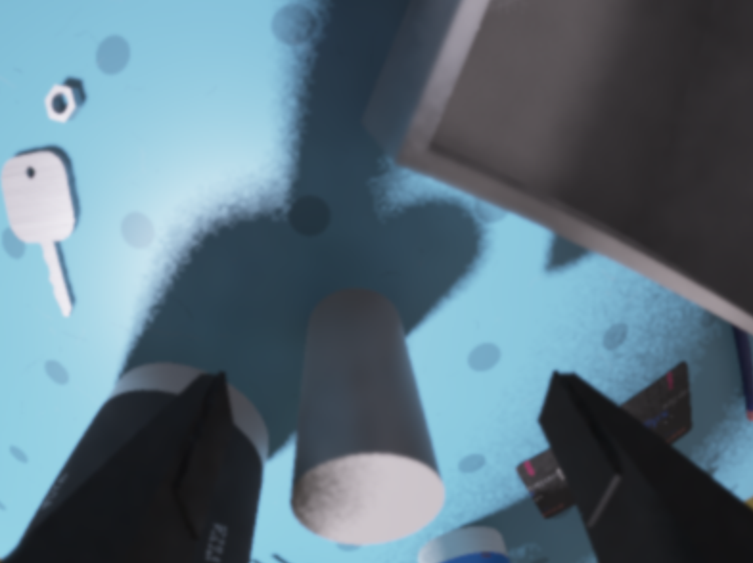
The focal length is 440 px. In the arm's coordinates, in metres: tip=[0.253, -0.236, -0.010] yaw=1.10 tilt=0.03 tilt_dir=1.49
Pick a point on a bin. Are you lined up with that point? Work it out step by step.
Bin: pixel (658, 33)
Going straight down, the gripper lands at: (376, 309)
Gap right in the picture ≈ 0.083 m
Gap up in the picture ≈ 0.090 m
Picture right, in the arm's axes = (cos(yaw), sin(yaw)) = (cos(1.10), sin(1.10)) = (0.454, 0.891)
Picture up, in the arm's axes = (-sin(yaw), cos(yaw)) = (-0.891, 0.454)
Move = gap right * picture right + gap up * picture up = 0.083 * (0.454, 0.891) + 0.090 * (-0.891, 0.454) = (-0.043, 0.115) m
Target = tip + move = (0.253, -0.236) + (-0.043, 0.115) = (0.210, -0.121) m
Length of the move = sqrt((-0.043)^2 + 0.115^2) = 0.123 m
Lined up (within 0.02 m)? 0.123 >= 0.02, so no
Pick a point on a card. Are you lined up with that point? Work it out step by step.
Card: pixel (648, 405)
Going straight down, the gripper lands at: (376, 309)
Gap right in the picture ≈ 0.119 m
Gap up in the picture ≈ -0.051 m
Picture right, in the arm's axes = (cos(yaw), sin(yaw)) = (cos(1.10), sin(1.10)) = (0.454, 0.891)
Picture up, in the arm's axes = (-sin(yaw), cos(yaw)) = (-0.891, 0.454)
Move = gap right * picture right + gap up * picture up = 0.119 * (0.454, 0.891) + (-0.051) * (-0.891, 0.454) = (0.099, 0.083) m
Target = tip + move = (0.253, -0.236) + (0.099, 0.083) = (0.352, -0.153) m
Length of the move = sqrt(0.099^2 + 0.083^2) = 0.129 m
Lined up (within 0.02 m)? 0.129 >= 0.02, so no
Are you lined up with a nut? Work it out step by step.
Nut: pixel (56, 102)
Going straight down, the gripper lands at: (376, 309)
Gap right in the picture ≈ -0.094 m
Gap up in the picture ≈ 0.064 m
Picture right, in the arm's axes = (cos(yaw), sin(yaw)) = (cos(1.10), sin(1.10)) = (0.454, 0.891)
Picture up, in the arm's axes = (-sin(yaw), cos(yaw)) = (-0.891, 0.454)
Move = gap right * picture right + gap up * picture up = -0.094 * (0.454, 0.891) + 0.064 * (-0.891, 0.454) = (-0.100, -0.055) m
Target = tip + move = (0.253, -0.236) + (-0.100, -0.055) = (0.153, -0.291) m
Length of the move = sqrt((-0.100)^2 + (-0.055)^2) = 0.114 m
Lined up (within 0.02 m)? 0.114 >= 0.02, so no
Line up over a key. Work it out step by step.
Key: pixel (43, 209)
Going straight down, the gripper lands at: (376, 309)
Gap right in the picture ≈ -0.103 m
Gap up in the picture ≈ 0.033 m
Picture right, in the arm's axes = (cos(yaw), sin(yaw)) = (cos(1.10), sin(1.10)) = (0.454, 0.891)
Picture up, in the arm's axes = (-sin(yaw), cos(yaw)) = (-0.891, 0.454)
Move = gap right * picture right + gap up * picture up = -0.103 * (0.454, 0.891) + 0.033 * (-0.891, 0.454) = (-0.076, -0.077) m
Target = tip + move = (0.253, -0.236) + (-0.076, -0.077) = (0.177, -0.313) m
Length of the move = sqrt((-0.076)^2 + (-0.077)^2) = 0.108 m
Lined up to begin with (within 0.02 m)? 0.108 >= 0.02, so no
